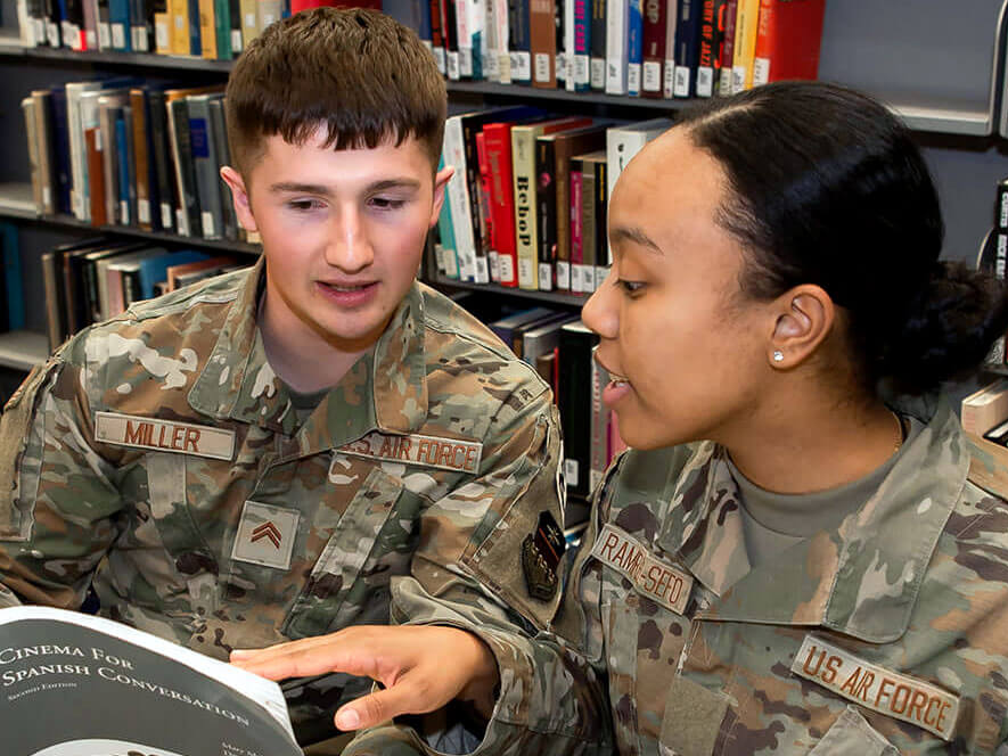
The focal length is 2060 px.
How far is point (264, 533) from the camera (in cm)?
172.9
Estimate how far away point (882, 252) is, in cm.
134.4
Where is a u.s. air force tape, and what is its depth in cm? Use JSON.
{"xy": [877, 687], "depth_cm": 139.2}
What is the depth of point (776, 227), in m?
1.331
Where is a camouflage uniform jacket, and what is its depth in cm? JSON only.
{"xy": [264, 487], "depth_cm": 173.3}
